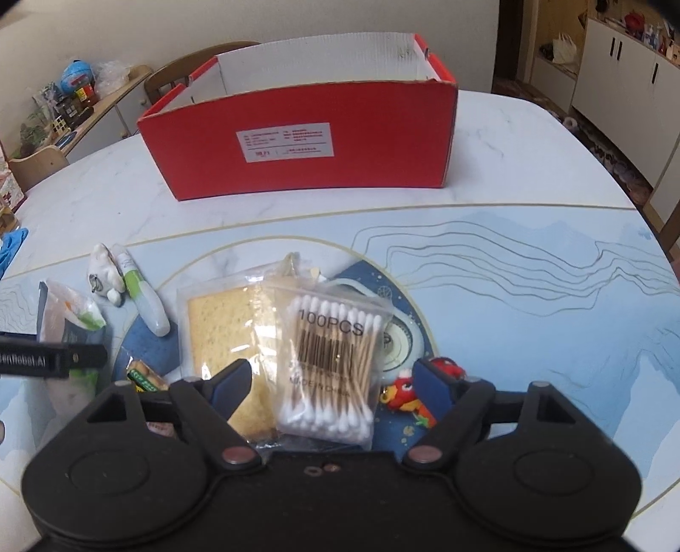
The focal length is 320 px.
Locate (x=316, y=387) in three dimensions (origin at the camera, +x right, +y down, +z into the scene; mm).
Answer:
(-8, 46, 143)

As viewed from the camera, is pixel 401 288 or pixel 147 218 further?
pixel 147 218

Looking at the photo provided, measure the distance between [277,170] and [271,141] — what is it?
34 mm

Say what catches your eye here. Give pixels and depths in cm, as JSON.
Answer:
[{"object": "open red box", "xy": [297, 140], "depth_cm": 24.6}, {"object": "cotton swab bag", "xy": [332, 361], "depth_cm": 15.4}, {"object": "red toy", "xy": [403, 390], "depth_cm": 16.4}, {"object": "bagged yellow sponge", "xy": [225, 322], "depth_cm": 19.7}]

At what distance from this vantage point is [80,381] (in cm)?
17.1

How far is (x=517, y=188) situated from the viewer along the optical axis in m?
0.274

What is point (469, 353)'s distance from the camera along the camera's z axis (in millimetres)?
192

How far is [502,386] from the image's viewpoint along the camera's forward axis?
17.7cm

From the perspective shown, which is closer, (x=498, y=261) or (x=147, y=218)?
(x=498, y=261)

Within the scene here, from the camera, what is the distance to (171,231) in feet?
0.956

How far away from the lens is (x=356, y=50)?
0.330 metres

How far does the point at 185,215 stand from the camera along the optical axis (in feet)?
0.993

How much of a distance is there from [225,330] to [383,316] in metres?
0.100

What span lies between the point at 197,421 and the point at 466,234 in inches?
9.59

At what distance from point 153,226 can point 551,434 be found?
0.364m

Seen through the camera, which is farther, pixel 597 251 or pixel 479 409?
pixel 597 251

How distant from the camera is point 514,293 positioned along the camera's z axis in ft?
0.693

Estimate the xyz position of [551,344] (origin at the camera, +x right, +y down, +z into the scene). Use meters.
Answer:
(0.155, 0.039, 0.185)
